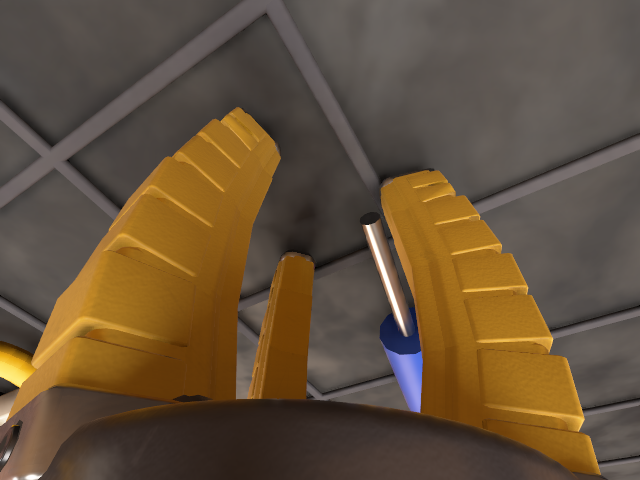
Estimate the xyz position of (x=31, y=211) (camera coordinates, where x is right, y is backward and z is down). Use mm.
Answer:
(-125, -152, -12)

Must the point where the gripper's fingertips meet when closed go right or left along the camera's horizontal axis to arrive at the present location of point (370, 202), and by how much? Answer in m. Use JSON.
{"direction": "right", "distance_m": 0.022}

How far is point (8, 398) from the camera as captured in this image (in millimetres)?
228

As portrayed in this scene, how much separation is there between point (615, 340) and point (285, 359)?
194mm

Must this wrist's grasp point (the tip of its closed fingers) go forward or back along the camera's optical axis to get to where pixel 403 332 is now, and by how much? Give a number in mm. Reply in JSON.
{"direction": "forward", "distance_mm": 33}

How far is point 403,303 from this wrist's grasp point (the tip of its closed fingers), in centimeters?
5.9

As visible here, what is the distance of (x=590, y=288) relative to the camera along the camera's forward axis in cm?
17.1

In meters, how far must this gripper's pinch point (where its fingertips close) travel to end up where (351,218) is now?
0.020

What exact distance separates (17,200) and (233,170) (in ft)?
0.404

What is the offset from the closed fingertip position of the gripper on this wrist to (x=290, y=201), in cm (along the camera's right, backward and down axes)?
(-1.1, -1.0, -0.5)

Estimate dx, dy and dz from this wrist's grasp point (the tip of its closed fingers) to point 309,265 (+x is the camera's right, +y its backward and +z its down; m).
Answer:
(-0.003, -0.013, 0.022)

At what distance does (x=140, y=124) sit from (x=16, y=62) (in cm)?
4.0

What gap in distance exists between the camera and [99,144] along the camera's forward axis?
13.2 cm

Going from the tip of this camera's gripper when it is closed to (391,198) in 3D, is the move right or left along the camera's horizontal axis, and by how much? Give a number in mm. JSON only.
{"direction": "right", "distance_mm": 25}

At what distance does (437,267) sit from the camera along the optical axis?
0.088 m

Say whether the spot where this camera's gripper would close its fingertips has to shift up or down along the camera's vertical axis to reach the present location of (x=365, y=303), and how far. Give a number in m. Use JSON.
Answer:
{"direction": "down", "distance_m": 0.044}

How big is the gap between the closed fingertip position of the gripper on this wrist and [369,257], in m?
0.037

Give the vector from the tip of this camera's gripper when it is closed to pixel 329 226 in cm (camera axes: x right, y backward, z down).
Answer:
(0.5, -1.7, 0.5)

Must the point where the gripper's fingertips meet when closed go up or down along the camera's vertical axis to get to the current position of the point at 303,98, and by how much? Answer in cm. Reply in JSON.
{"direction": "up", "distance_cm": 3.7}

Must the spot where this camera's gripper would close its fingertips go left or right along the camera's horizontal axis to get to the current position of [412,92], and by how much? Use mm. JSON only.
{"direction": "right", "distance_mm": 32}
